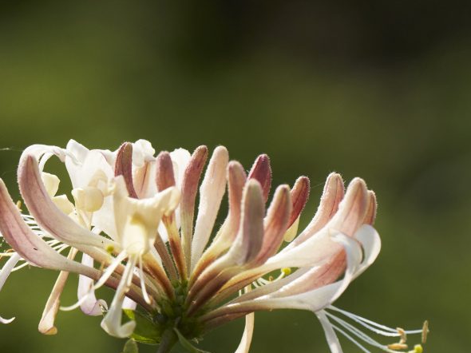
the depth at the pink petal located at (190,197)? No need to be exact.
22 cm

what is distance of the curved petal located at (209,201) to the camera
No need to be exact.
22 cm

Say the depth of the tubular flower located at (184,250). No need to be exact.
22 cm

